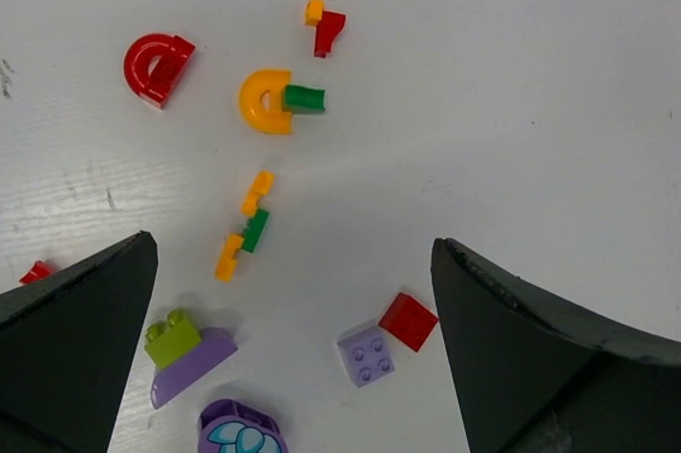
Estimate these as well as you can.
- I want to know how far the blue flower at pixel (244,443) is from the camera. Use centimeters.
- around 32.6 cm
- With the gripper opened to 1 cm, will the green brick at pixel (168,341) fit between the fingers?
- no
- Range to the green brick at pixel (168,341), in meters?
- around 0.318 m
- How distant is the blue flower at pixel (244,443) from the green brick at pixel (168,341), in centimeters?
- around 8.6 cm
